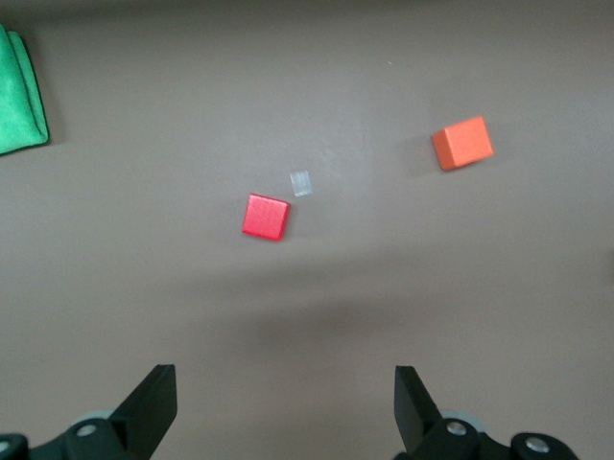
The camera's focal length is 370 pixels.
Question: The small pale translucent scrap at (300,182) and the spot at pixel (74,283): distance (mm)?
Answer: about 337 millimetres

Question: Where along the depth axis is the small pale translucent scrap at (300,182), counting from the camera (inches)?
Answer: about 19.6 inches

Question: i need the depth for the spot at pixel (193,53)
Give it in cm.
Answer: about 48.2 centimetres

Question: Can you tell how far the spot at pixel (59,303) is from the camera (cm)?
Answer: about 50.4 centimetres

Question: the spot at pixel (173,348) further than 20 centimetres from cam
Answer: yep

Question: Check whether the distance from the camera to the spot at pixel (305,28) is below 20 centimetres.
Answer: nope

